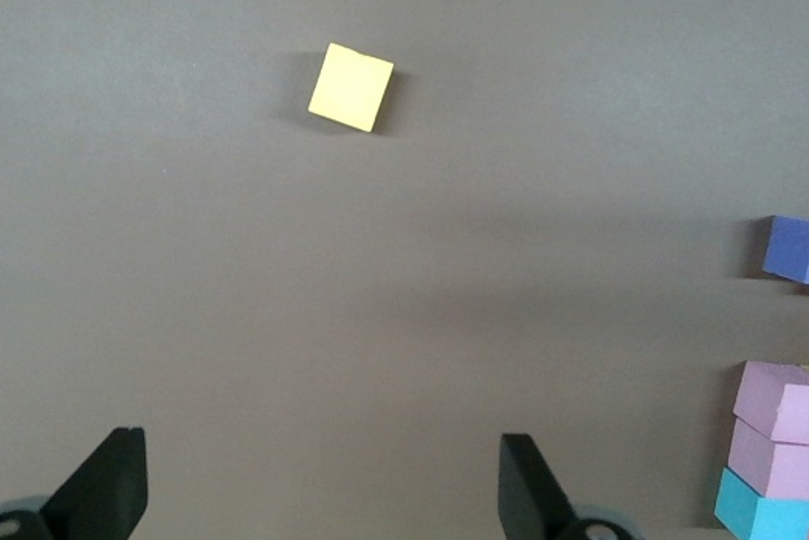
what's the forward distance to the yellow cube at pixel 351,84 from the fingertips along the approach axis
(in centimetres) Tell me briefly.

Around 38.3 cm forward.

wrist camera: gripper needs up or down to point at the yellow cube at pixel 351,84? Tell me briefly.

Up from the camera's view.

